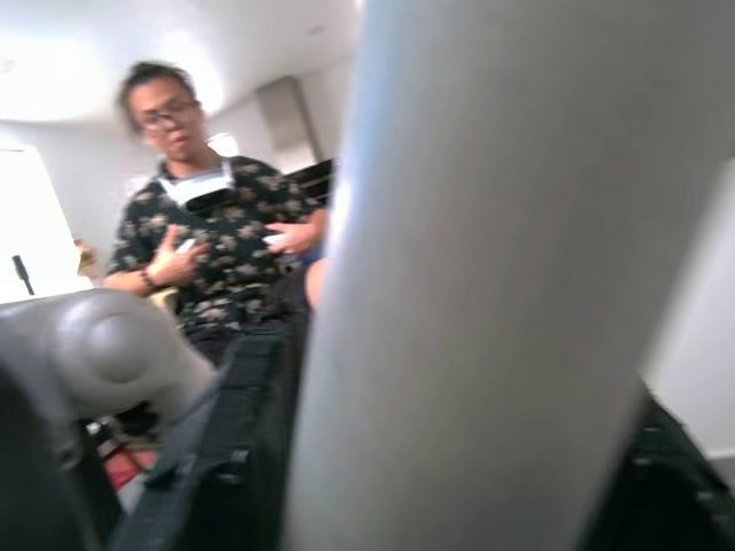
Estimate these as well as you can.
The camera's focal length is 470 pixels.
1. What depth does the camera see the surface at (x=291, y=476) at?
6.4 cm
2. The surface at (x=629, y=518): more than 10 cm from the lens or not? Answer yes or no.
No
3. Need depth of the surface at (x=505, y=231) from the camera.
4.8 cm
